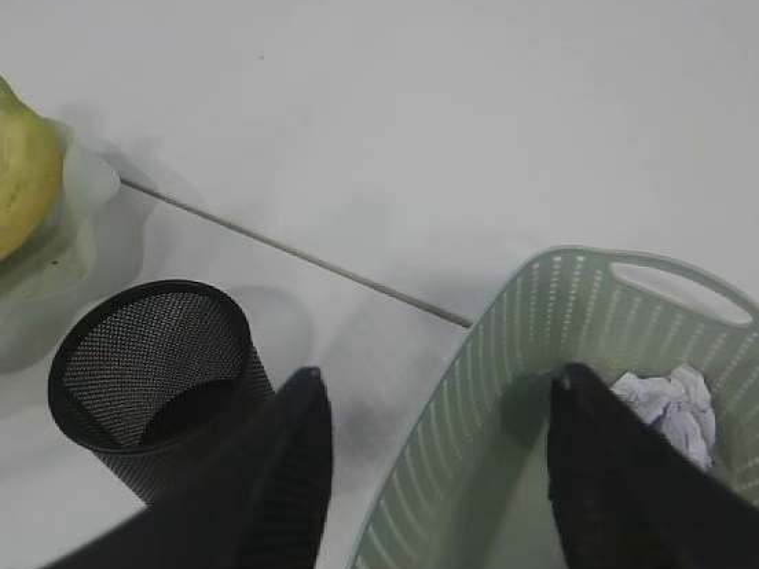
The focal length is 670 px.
Operator: Sideways adjustment for the basket seen at <579, 340>?
a) right: 0.085 m
b) left: 0.085 m
Robot: a) right: 0.085 m
Operator: The waste paper seen at <667, 407> - right of the hand or not?
a) No
b) Yes
Robot: b) Yes
Operator: From the fingertips, how far forward (along the gripper axis) is the waste paper seen at <667, 407>?
a) 0.320 m
b) 0.099 m
c) 0.178 m
Robot: c) 0.178 m
